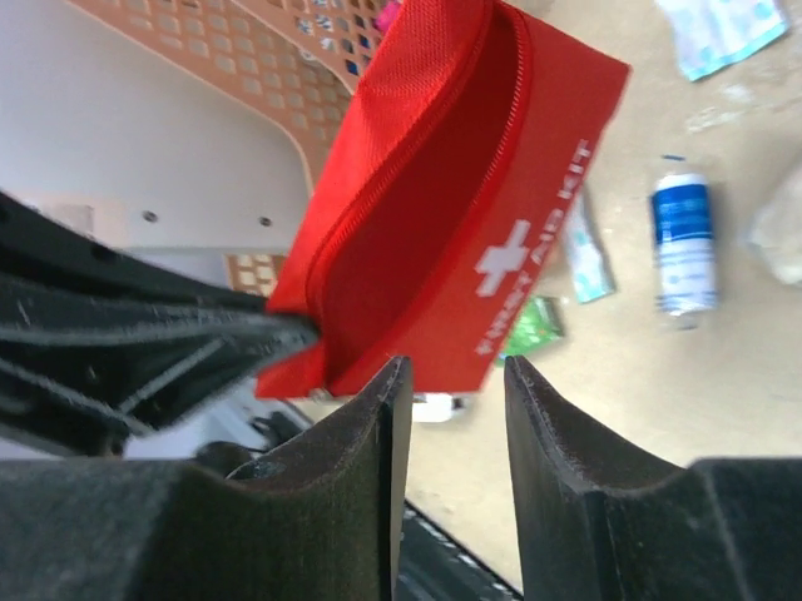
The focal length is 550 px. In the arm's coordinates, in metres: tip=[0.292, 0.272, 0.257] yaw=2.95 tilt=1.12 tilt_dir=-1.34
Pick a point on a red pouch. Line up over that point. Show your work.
Red pouch: at (485, 100)
Going straight down, the gripper lands at: (715, 355)
Gap right in the picture ≈ -0.011 m
Gap up in the picture ≈ 0.088 m
Picture right, in the arm's axes = (cos(yaw), sin(yaw)) = (cos(2.95), sin(2.95)) = (-0.982, 0.190)
Picture up, in the arm's axes = (-sin(yaw), cos(yaw)) = (-0.190, -0.982)
Move = gap right × picture right + gap up × picture up = -0.011 × (-0.982, 0.190) + 0.088 × (-0.190, -0.982) = (-0.006, -0.089) m
Target = tip + move = (0.292, 0.272) + (-0.006, -0.089) = (0.286, 0.183) m
Distance to move = √((-0.006)² + (-0.089)²) = 0.089 m
Lined up before the move (within 0.02 m)? 0.089 ≥ 0.02, so no
